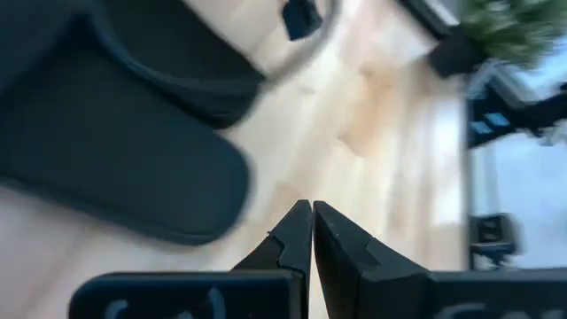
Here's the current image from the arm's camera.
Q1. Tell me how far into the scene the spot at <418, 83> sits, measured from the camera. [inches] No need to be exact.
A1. Close to 19 inches.

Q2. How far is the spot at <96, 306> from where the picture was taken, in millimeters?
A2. Depth: 36 millimeters.

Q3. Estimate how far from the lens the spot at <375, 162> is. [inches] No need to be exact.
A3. Estimated at 13 inches.

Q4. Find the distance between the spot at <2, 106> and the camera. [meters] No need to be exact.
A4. Somewhere near 0.17 meters.

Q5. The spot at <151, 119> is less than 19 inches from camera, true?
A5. yes

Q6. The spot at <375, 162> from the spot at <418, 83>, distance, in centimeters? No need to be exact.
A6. About 23 centimeters apart.

